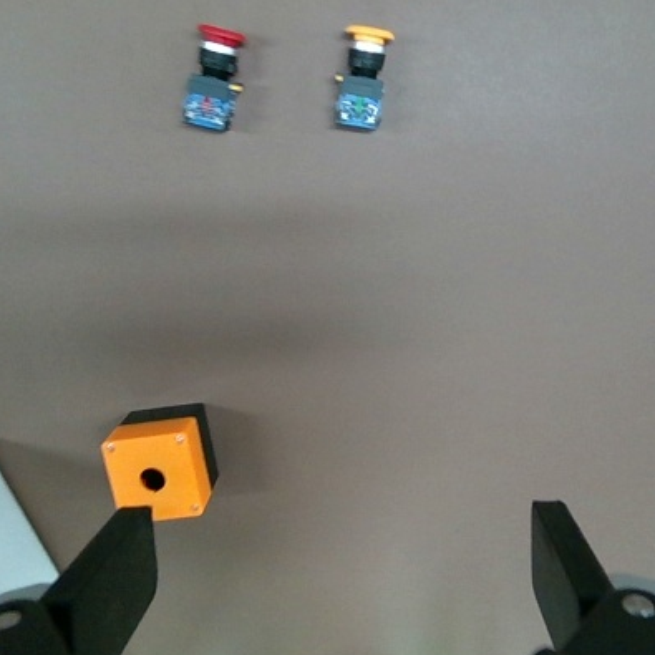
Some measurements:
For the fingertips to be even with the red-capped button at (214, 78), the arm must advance thirty-six centimetres.
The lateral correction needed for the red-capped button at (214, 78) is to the left.
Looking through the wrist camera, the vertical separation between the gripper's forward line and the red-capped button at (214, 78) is eighteen centimetres up.
